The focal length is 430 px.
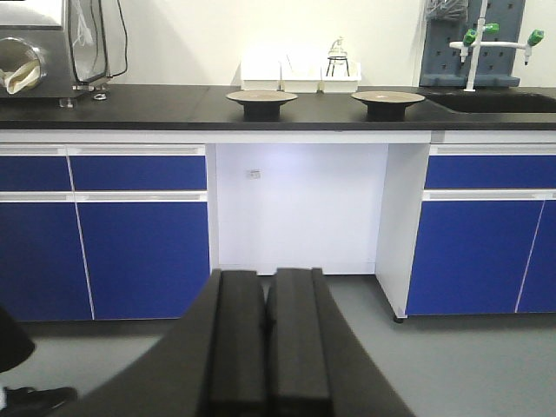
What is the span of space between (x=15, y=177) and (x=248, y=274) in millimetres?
1356

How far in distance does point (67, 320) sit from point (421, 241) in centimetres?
119.2

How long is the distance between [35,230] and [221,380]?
142.4 cm

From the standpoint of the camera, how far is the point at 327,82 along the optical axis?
5.561ft

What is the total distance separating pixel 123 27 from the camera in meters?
1.793

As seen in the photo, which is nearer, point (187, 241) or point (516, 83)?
point (187, 241)

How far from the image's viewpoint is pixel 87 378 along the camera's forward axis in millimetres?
1304

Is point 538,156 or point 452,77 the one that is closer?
point 538,156

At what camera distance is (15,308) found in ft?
4.626

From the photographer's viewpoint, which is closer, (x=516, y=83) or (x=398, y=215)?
(x=398, y=215)

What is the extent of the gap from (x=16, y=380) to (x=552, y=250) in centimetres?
172.8

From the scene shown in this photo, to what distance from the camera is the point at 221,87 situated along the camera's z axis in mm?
1810

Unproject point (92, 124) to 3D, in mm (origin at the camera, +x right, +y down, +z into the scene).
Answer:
(-480, -179, 1195)

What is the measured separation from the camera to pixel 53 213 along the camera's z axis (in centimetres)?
129.9

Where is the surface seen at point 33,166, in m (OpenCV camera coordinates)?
(-0.669, -0.066, 1.247)

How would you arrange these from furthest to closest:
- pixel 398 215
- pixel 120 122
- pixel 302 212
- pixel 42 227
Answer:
pixel 302 212, pixel 398 215, pixel 42 227, pixel 120 122

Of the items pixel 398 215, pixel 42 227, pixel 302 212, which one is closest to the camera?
pixel 42 227

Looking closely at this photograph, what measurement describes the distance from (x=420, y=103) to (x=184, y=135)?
0.842m

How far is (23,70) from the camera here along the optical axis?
1.256 m

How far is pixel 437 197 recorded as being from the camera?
4.384ft

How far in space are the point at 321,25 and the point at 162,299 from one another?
126.9 centimetres

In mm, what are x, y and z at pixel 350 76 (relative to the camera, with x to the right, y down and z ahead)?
(344, -460, 1757)

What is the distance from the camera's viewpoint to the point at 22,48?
4.123 feet
